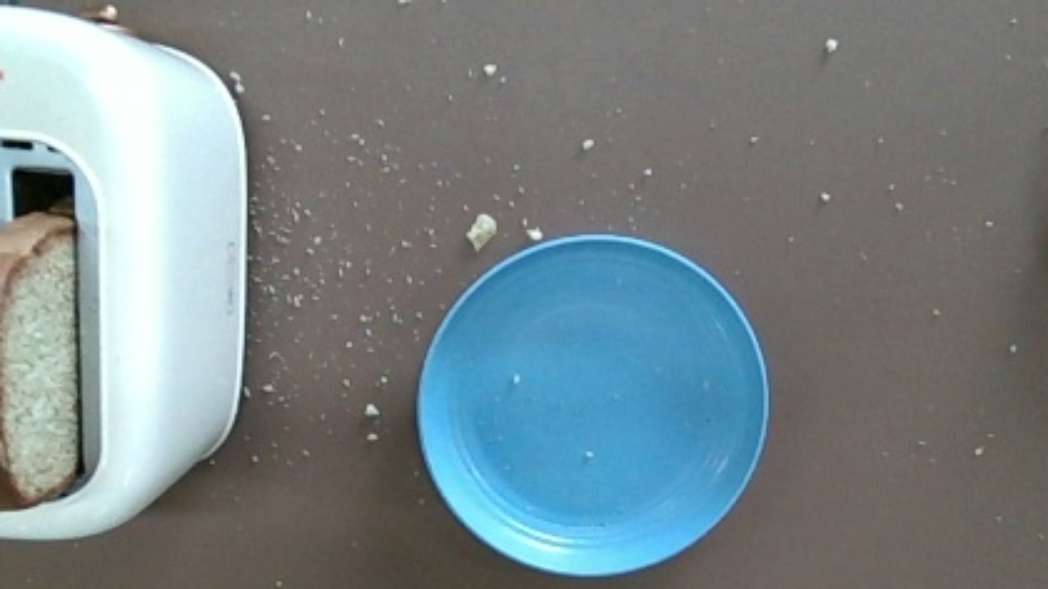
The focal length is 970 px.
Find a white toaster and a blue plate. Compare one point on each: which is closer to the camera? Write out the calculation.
White toaster: at (26, 108), depth ≈ 37.6 cm
Blue plate: at (592, 403), depth ≈ 56.5 cm
Comparison: 37.6 < 56.5
Closer to the camera: white toaster
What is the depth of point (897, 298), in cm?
55.4
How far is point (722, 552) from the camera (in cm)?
59.5
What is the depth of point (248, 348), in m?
0.56
